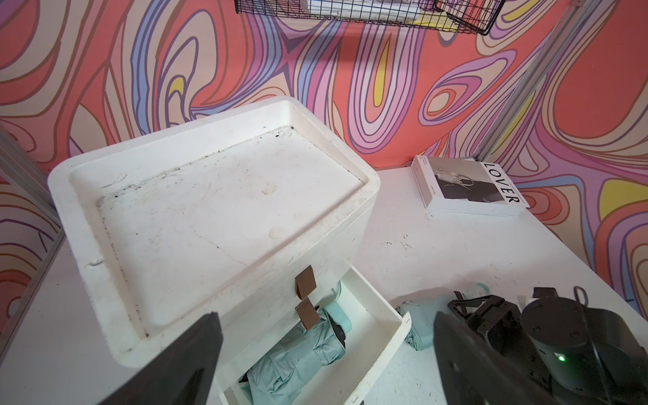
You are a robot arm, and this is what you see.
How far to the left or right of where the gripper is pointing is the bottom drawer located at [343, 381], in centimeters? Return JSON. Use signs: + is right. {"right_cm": 2.6}
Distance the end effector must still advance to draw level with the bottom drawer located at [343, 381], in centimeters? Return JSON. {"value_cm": 12.6}
